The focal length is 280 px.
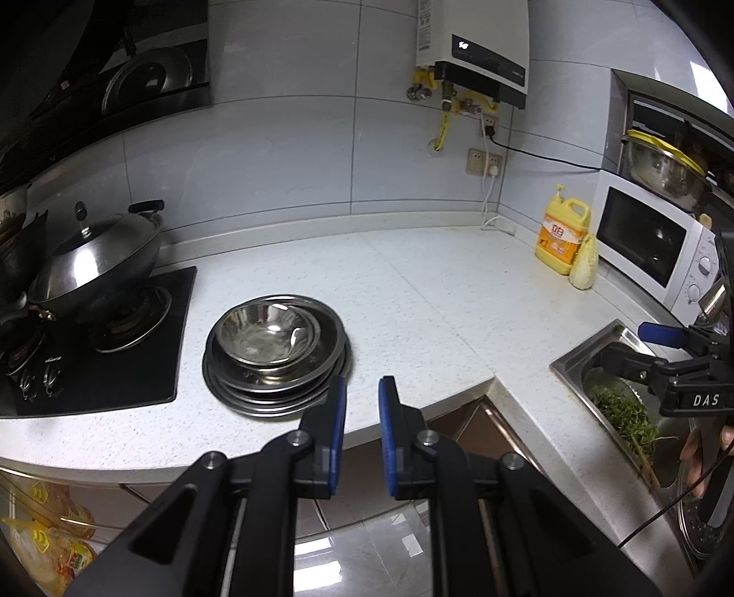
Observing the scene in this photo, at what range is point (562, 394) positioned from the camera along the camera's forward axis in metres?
0.339

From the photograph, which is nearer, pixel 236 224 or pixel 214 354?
pixel 214 354

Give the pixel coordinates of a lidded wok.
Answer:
(96,262)

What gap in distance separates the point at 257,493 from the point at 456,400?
0.350 metres

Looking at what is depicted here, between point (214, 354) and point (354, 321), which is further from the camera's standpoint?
point (354, 321)

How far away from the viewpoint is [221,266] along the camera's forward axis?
592 mm

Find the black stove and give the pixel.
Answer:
(105,358)

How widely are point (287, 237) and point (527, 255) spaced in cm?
70.3

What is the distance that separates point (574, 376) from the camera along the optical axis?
0.366 metres

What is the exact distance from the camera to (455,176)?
80.6 centimetres

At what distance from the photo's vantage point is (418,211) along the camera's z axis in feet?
2.725

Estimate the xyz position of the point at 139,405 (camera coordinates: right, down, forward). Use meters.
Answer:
(-0.304, 0.131, 0.278)

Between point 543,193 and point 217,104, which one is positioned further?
point 543,193

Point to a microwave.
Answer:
[651, 244]

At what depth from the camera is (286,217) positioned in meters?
0.689

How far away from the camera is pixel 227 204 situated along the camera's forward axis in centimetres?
60.6

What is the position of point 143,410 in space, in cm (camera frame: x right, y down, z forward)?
(-29.5, 13.7, 27.7)

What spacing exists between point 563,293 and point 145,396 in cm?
87.7

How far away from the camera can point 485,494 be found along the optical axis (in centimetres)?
6.3

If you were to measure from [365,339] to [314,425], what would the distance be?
0.338m
